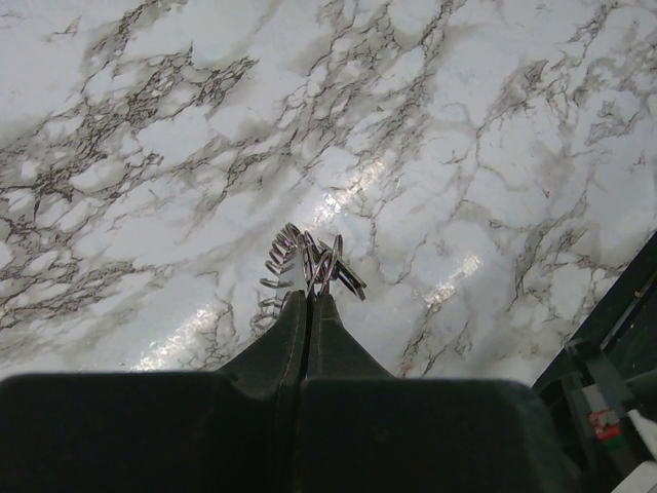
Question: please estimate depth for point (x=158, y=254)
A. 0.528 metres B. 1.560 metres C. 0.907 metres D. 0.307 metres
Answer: D

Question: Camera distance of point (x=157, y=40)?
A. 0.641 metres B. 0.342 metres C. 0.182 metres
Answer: B

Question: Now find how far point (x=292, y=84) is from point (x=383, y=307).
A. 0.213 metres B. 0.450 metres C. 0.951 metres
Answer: A

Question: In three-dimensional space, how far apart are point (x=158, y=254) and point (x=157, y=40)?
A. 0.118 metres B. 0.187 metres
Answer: B

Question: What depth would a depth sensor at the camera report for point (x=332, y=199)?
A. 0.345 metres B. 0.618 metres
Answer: A

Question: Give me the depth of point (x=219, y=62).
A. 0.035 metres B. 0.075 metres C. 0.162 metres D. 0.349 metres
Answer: D

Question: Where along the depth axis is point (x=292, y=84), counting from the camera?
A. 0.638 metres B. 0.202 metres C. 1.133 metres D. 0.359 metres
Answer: D

